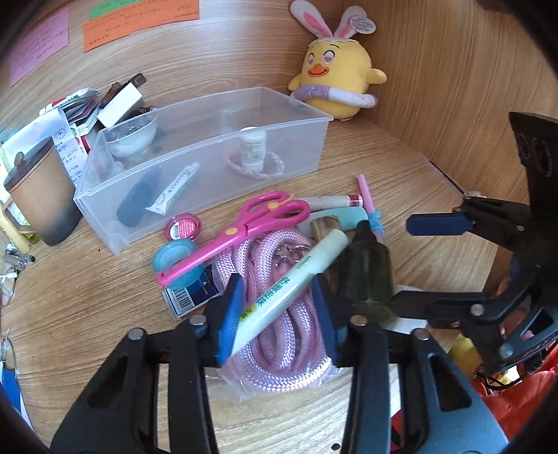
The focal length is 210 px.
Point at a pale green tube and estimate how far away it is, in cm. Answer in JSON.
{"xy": [295, 279], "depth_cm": 12.1}
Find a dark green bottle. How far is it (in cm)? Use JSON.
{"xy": [370, 272], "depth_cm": 11.9}
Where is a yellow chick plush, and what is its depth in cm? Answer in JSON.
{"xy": [334, 80], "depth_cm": 29.9}
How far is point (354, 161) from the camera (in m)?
0.286
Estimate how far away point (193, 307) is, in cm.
13.7
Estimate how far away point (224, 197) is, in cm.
21.0
